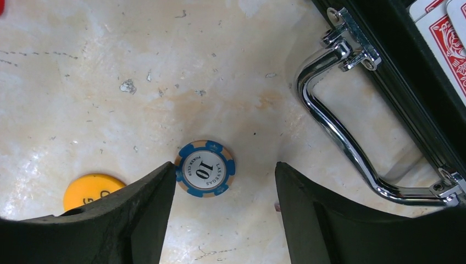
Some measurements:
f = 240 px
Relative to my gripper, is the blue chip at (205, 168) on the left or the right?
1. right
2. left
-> 2
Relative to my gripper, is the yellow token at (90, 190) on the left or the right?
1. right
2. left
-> 2
